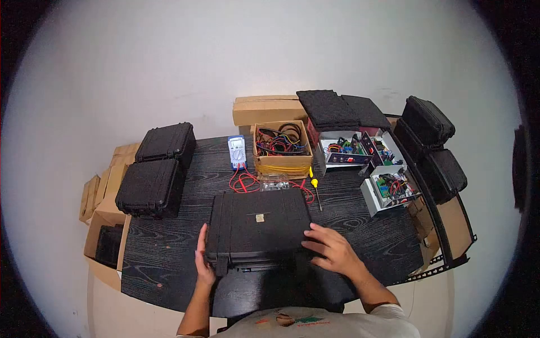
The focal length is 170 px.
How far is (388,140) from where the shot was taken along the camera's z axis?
2.139ft

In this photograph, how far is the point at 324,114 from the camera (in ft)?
2.00

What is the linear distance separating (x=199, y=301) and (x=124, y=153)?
1.46 meters

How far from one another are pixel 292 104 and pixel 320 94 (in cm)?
32.8

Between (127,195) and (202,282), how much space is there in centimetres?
41.5

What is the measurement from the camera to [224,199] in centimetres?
47.1

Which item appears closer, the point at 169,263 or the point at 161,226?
the point at 169,263

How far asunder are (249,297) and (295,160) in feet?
1.54

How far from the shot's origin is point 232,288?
40.8 cm

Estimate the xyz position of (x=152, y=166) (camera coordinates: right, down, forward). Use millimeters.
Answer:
(-435, -10, 580)

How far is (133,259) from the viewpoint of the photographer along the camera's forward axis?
440mm

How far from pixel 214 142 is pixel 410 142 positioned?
0.96 meters

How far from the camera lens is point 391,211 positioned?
0.55 m

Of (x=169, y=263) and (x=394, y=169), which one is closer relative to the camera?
(x=169, y=263)

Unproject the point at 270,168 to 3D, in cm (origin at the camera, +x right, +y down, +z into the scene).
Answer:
(2.6, -0.1, 61.3)

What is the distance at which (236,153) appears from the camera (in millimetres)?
683

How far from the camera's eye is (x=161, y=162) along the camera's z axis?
0.59m

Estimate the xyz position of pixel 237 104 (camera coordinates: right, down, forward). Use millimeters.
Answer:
(-161, -400, 1025)

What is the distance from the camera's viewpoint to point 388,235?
1.605 ft

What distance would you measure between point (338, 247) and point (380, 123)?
0.63 m
